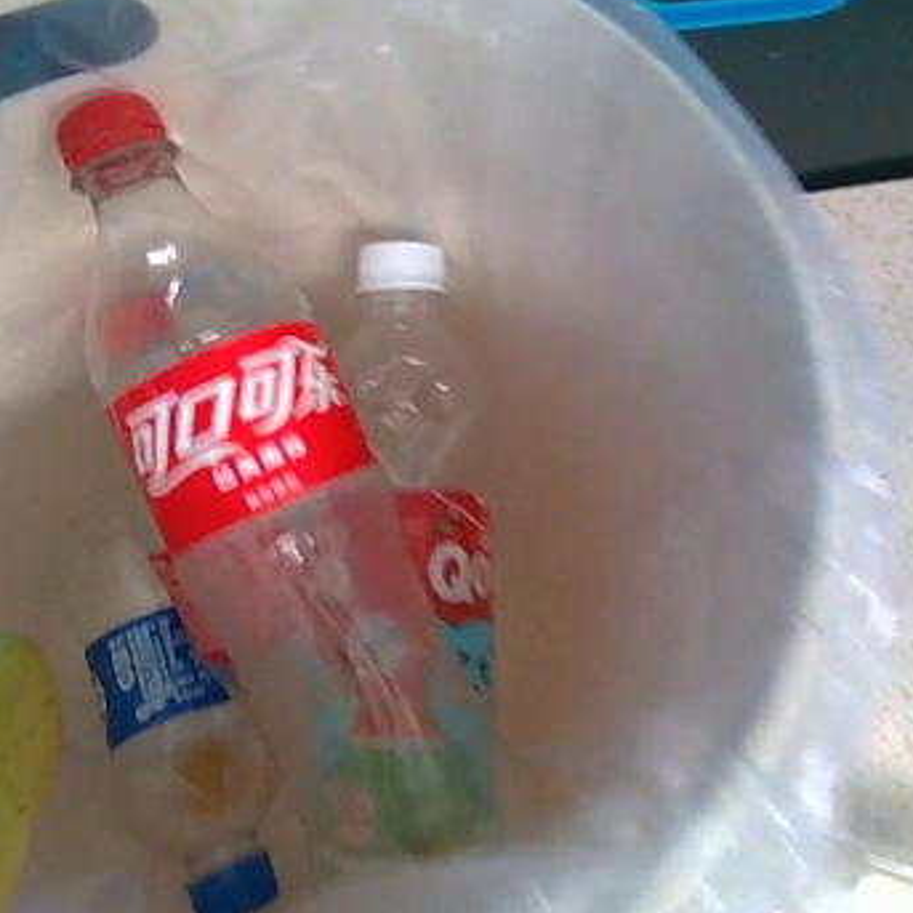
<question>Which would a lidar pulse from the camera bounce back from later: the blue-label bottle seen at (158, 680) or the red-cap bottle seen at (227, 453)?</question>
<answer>The blue-label bottle</answer>
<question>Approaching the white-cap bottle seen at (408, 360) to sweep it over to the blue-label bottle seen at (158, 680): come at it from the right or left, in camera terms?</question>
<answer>Right</answer>
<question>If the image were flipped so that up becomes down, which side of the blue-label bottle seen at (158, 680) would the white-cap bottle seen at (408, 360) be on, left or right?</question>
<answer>Right</answer>
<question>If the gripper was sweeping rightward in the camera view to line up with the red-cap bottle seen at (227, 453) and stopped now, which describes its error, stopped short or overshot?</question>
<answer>Overshot</answer>
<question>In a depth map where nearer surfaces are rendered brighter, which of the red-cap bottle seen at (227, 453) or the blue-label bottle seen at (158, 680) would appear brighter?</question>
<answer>The red-cap bottle</answer>
